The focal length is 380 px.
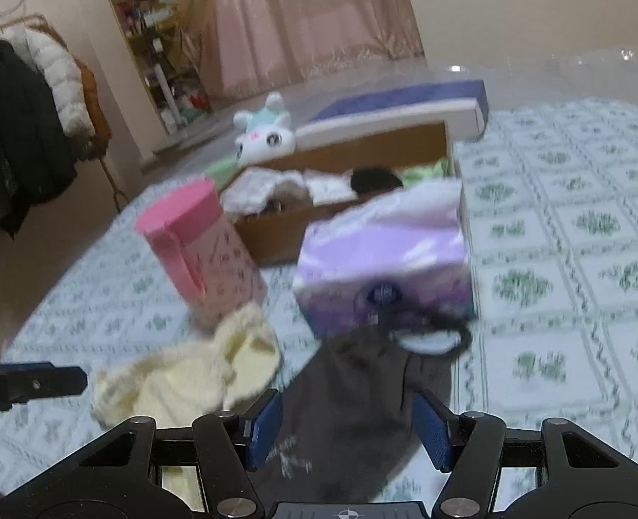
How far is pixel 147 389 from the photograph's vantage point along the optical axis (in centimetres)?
28.3

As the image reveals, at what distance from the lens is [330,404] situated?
252mm

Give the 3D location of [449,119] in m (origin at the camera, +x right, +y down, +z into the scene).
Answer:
(0.205, -0.232, 0.565)

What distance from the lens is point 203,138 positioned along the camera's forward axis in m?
1.688

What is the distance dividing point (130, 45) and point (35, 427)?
6.867ft

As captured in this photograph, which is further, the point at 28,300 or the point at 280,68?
the point at 280,68

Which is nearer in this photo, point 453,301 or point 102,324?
point 453,301

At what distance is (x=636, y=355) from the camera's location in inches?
7.58

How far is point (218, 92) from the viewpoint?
7.529ft

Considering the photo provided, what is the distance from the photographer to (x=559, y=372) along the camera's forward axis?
0.694 ft

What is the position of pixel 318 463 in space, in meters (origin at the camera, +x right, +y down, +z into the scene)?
(-0.002, 0.128, 0.217)

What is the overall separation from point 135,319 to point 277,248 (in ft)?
0.729

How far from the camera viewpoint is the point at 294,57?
205.9cm

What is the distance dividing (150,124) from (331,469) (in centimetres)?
214.1

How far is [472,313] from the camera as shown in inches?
10.82

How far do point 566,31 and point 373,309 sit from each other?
1.453 m

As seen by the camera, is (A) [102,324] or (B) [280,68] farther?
(B) [280,68]

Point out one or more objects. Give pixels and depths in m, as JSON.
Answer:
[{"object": "dark grey cloth pouch", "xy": [364, 402], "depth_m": 0.237}]
